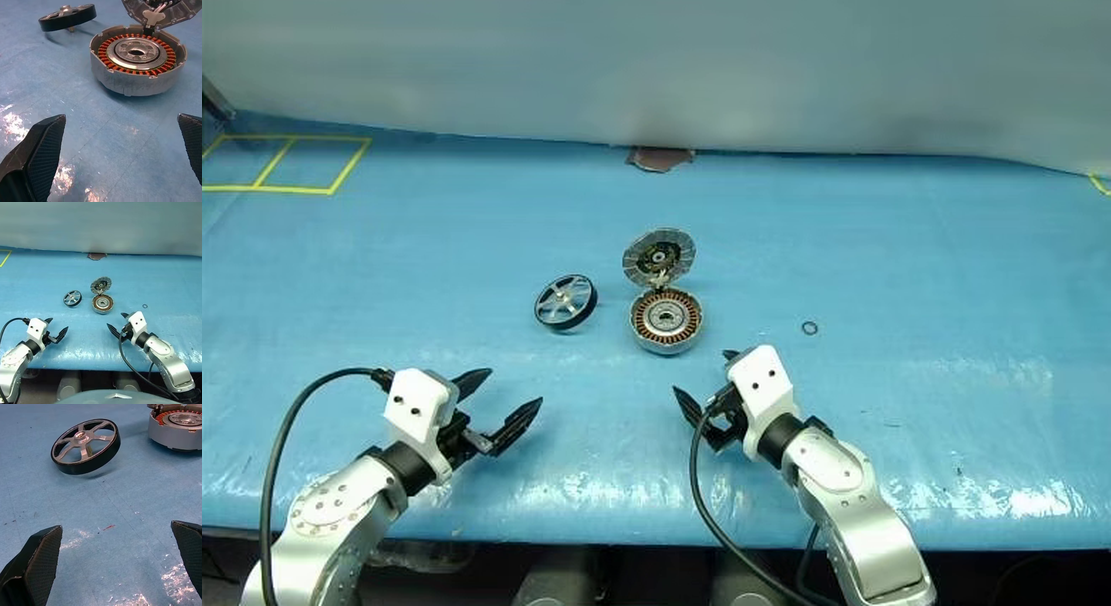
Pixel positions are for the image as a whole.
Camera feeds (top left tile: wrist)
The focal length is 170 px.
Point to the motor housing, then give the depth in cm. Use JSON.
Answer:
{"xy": [137, 62], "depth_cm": 17.3}

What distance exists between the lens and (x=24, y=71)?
0.716ft

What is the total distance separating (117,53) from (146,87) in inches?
2.06

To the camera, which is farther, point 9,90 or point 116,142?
point 9,90

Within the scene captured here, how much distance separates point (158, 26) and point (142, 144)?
14.6 centimetres

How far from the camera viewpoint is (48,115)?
16.5cm

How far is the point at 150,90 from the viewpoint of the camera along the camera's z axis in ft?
0.534

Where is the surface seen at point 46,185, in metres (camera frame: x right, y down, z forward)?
(-0.024, 0.037, 0.072)

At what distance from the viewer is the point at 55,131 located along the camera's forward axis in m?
0.086

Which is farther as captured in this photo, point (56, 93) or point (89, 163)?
point (56, 93)

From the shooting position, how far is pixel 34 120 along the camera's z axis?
0.167 metres

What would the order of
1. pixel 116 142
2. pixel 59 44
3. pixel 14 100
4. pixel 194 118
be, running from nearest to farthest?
pixel 194 118 < pixel 116 142 < pixel 14 100 < pixel 59 44

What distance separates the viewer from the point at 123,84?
6.35 inches

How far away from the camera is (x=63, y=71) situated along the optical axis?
21.7cm

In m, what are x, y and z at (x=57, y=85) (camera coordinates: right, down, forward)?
(-0.052, -0.018, 0.200)

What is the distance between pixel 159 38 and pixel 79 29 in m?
0.135

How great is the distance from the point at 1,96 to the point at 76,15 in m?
0.142

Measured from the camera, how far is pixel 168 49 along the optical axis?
0.187 meters
